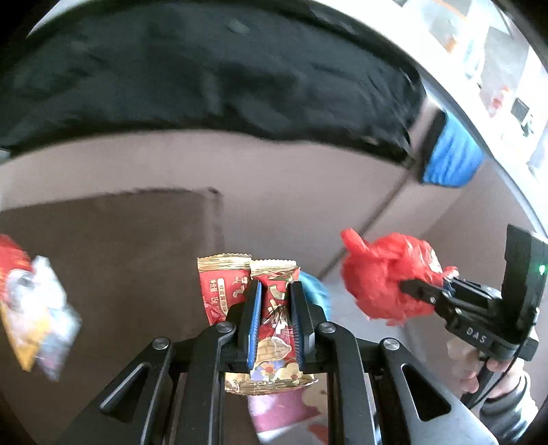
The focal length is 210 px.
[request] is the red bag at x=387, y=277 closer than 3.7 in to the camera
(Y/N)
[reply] N
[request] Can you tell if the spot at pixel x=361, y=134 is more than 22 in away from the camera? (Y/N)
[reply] N
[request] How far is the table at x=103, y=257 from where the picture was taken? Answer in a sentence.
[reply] Its depth is about 7.3 in.
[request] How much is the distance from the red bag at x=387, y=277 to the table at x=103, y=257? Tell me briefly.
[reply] approx 11.6 in
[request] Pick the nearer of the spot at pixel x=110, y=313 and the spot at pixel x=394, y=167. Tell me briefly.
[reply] The spot at pixel x=110, y=313.
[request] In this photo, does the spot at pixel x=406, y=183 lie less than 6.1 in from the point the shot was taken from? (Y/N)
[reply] N
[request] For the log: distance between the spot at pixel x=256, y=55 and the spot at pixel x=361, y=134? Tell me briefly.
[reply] Estimated: 7.1 in.
